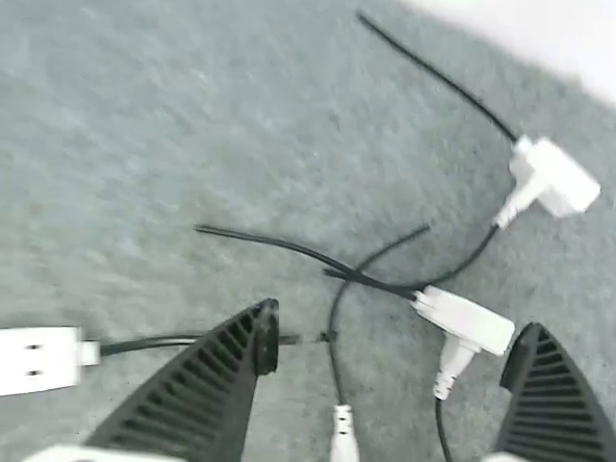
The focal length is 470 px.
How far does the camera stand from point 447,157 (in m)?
0.302

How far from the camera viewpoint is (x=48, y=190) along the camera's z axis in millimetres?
250

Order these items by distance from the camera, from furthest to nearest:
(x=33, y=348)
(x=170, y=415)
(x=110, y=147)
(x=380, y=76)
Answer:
(x=380, y=76)
(x=110, y=147)
(x=33, y=348)
(x=170, y=415)

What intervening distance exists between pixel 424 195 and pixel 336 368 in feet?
0.393

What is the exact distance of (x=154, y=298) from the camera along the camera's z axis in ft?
0.835

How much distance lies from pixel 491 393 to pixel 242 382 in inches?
9.15

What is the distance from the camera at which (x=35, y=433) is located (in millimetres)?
235

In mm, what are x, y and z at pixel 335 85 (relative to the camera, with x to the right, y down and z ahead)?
(17, -90, 292)

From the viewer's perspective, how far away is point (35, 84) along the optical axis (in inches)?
10.05

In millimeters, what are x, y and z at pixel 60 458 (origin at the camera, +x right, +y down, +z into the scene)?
(-38, 35, 73)

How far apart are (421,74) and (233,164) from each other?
0.452ft

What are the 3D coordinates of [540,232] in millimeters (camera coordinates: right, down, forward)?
(155, 1, 310)

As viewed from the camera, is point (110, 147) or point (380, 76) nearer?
point (110, 147)

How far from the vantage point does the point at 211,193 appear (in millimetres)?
268

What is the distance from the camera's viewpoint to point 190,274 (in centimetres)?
26.0

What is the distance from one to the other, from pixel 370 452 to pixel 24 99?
0.270 m

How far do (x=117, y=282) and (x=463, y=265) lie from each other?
20.3 cm

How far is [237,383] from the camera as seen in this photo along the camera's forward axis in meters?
0.101

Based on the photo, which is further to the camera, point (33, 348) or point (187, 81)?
point (187, 81)

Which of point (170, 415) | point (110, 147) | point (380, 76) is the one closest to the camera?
point (170, 415)

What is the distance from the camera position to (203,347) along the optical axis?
106 millimetres

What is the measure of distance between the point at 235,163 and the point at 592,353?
0.261m

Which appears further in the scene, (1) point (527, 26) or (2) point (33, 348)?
(1) point (527, 26)
